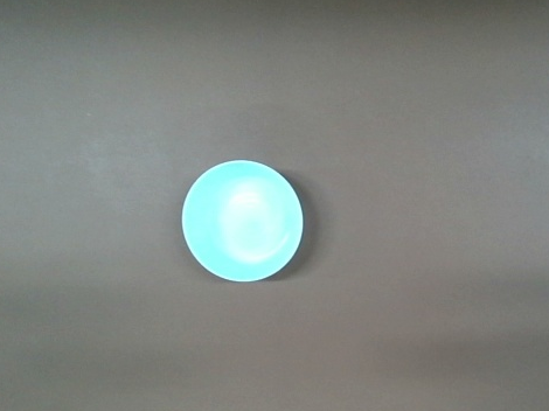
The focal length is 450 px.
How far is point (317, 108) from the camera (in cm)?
47.0
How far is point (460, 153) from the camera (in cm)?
47.0
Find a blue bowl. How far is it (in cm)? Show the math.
Location: (243, 220)
Edge pixels: (181, 221), (304, 221)
Apparent size = 304 - 181 = 123 px
True size ≈ 12.5 cm
Distance = focal length · true size / apparent size = 450 · 12.5 / 123 = 45.7 cm
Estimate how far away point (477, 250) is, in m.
0.483
